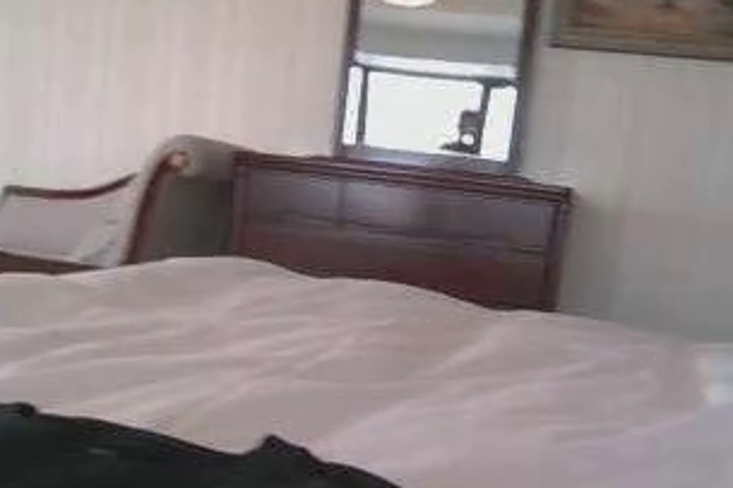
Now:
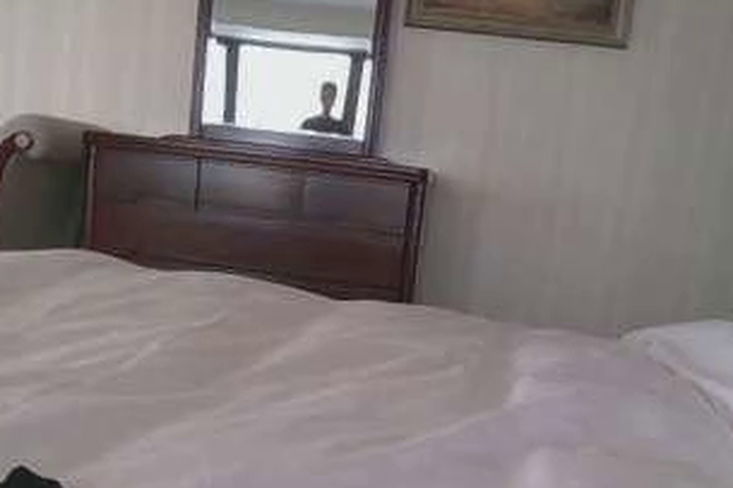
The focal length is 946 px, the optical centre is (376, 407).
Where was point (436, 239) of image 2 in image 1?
[576, 259]
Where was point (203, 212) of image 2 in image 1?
[345, 230]
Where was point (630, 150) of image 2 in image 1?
out of view
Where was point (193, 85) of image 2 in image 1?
[338, 108]
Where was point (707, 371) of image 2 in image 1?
out of view
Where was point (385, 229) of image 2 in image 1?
[525, 247]
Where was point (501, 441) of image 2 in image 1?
[717, 438]
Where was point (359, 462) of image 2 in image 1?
[583, 450]
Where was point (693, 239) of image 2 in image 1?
out of view
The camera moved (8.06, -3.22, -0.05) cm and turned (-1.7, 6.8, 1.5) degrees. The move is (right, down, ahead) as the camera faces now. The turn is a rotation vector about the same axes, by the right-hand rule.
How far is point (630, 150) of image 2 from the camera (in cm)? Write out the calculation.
In image 1: out of view, so can't triangulate
Estimated depth ≈ 345.4 cm
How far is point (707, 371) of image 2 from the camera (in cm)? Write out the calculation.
In image 1: out of view, so can't triangulate
Estimated depth ≈ 123.8 cm
